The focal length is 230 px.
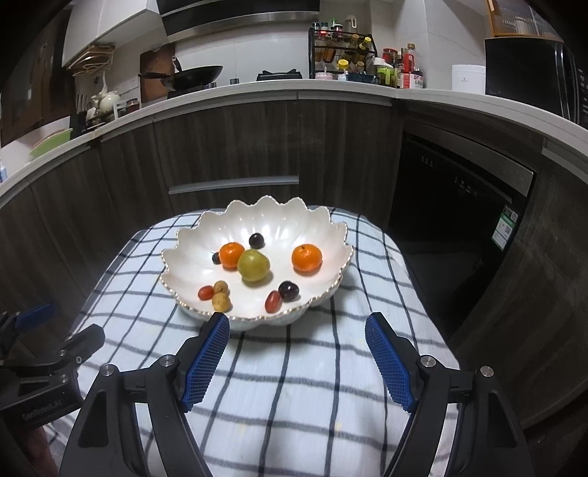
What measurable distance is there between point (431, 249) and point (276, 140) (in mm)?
662

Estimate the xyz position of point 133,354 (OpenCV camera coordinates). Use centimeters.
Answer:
(-22.5, 14.0, 22.6)

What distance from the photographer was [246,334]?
271 millimetres

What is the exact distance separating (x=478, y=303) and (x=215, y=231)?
1.939ft

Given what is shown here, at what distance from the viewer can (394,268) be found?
0.348 meters

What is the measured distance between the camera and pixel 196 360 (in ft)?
0.240

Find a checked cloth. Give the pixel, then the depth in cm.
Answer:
(301, 371), 22.9 cm

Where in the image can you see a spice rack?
[339, 52]

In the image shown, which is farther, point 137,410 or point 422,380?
point 137,410

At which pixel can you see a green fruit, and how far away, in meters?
(253, 265), 0.310 meters

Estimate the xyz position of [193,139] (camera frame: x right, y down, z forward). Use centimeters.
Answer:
(-40.8, -44.0, 73.9)

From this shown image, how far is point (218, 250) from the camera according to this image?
15.44 inches

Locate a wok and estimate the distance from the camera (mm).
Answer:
(195,77), 725 mm

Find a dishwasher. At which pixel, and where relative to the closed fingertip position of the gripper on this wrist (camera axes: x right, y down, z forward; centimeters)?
(459, 206), offset (40.7, -15.4, 32.7)

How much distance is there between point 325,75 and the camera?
30.90 inches

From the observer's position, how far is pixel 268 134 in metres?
0.751

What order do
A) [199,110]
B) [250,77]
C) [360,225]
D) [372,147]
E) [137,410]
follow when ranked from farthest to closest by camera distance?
1. [250,77]
2. [372,147]
3. [199,110]
4. [360,225]
5. [137,410]

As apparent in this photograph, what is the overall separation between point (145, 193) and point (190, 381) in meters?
1.085

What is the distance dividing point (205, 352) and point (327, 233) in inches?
11.97

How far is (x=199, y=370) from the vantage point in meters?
0.073

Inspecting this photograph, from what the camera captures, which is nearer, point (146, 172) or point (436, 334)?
point (436, 334)

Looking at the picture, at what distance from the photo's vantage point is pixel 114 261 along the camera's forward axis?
0.368m

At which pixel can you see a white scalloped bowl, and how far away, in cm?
[257,224], 42.4 cm
